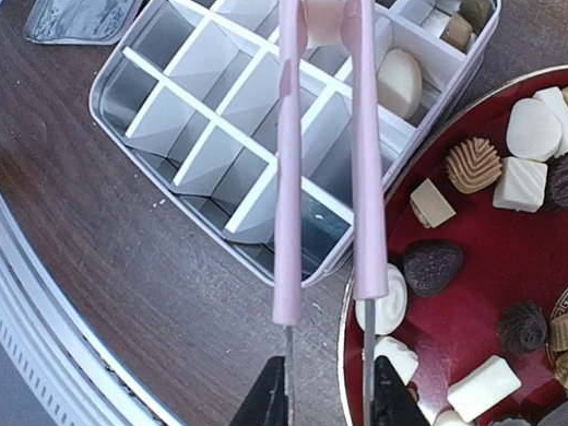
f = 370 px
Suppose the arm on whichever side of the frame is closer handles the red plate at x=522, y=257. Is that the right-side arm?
yes
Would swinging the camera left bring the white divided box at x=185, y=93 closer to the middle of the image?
yes
